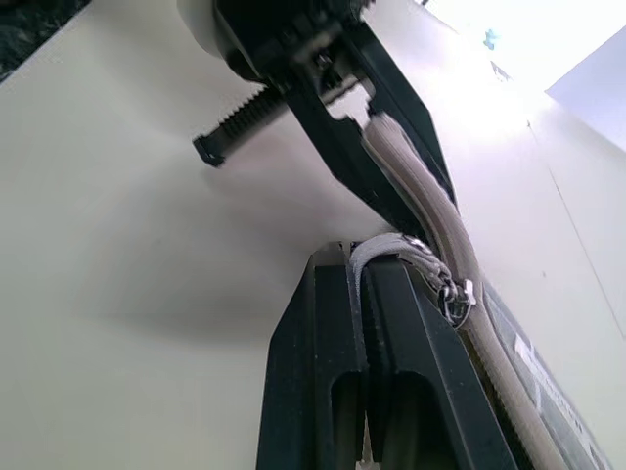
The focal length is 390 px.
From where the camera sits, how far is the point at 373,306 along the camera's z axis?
0.219 feet

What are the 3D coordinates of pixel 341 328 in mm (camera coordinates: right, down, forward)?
(6, 15, 63)

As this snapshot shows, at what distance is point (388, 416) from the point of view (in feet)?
0.199

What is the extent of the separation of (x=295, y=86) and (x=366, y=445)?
0.102m

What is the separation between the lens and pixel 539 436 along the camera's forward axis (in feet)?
0.228

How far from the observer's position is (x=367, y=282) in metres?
0.073

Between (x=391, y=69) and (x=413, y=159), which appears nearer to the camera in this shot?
(x=413, y=159)

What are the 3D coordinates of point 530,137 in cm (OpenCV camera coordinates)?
(25.5, -11.1, 43.8)

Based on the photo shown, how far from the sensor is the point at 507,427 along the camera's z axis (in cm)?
6.7

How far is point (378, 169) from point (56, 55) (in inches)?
5.83

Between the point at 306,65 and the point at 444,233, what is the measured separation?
73 mm

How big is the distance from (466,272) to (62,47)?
0.606ft

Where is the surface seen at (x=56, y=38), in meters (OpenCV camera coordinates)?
(-0.108, -0.084, 0.164)

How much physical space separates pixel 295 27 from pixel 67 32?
122 mm

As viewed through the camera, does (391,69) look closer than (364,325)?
No

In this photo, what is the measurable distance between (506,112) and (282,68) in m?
0.414

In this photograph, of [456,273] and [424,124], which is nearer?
[456,273]

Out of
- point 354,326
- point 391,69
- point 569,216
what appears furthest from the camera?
point 569,216

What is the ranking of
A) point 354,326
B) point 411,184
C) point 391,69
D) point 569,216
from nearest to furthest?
1. point 354,326
2. point 411,184
3. point 391,69
4. point 569,216

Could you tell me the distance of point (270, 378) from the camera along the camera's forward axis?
6.0 centimetres

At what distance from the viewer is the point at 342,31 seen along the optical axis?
0.401 ft

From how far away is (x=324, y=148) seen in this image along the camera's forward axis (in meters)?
0.119

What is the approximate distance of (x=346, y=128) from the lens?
112 millimetres
